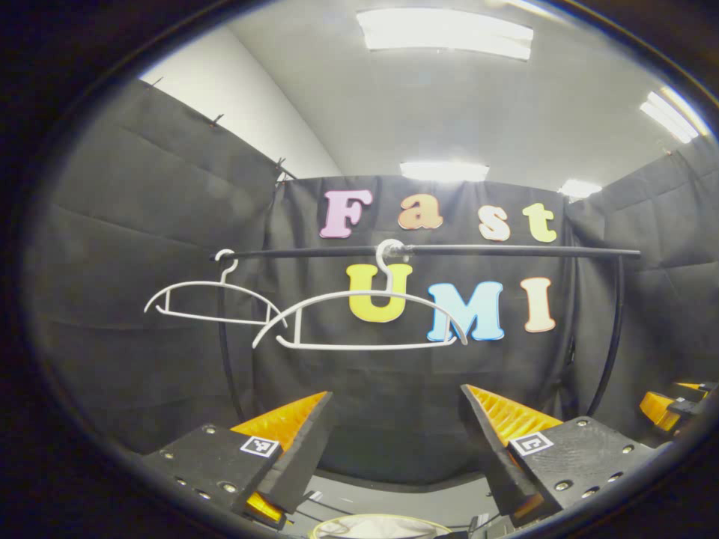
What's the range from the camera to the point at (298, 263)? 129.6 cm
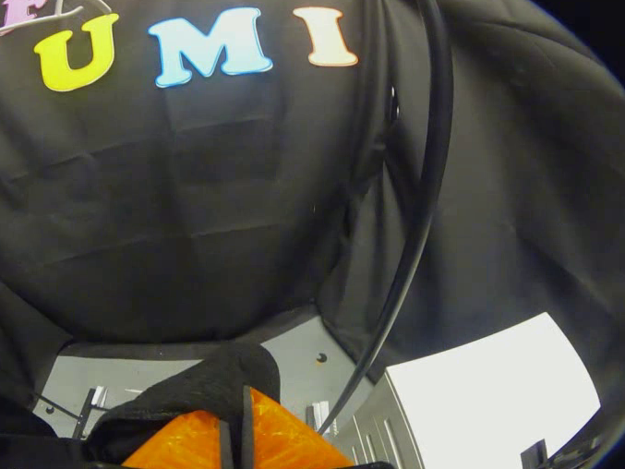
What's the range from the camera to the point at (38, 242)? 64.5 cm
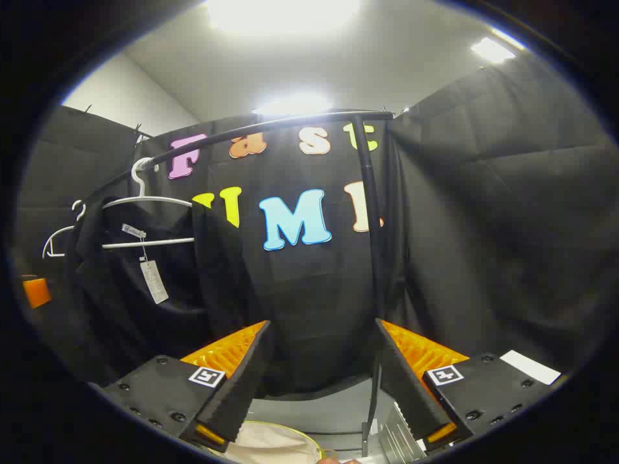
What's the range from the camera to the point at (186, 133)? 111.2 cm
